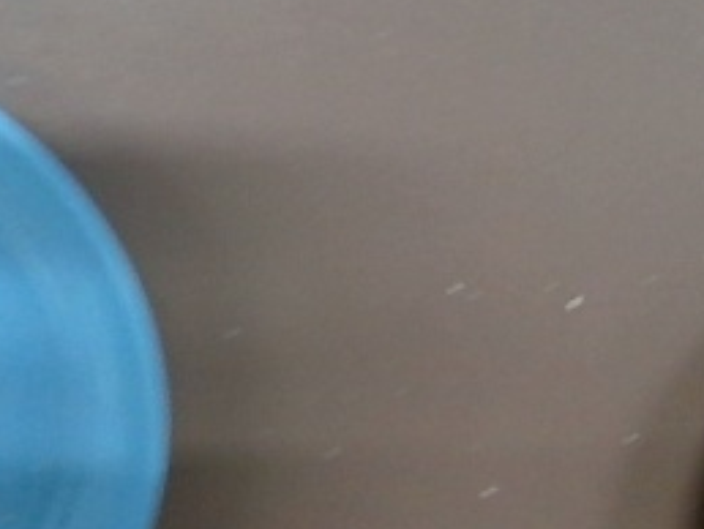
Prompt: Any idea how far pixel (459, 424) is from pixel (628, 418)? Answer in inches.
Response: The vector from pixel (459, 424) to pixel (628, 418) has a length of 2.3 in.

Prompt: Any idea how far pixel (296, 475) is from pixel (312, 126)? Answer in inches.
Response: The vector from pixel (296, 475) to pixel (312, 126) has a length of 4.0 in.

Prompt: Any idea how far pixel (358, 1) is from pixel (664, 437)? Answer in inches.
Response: The vector from pixel (358, 1) to pixel (664, 437) has a length of 6.7 in.

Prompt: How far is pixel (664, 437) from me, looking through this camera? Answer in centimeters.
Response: The camera is separated from pixel (664, 437) by 34.8 cm.

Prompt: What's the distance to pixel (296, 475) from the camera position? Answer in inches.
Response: In camera coordinates, pixel (296, 475) has a depth of 12.1 in.

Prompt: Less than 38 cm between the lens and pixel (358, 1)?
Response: yes

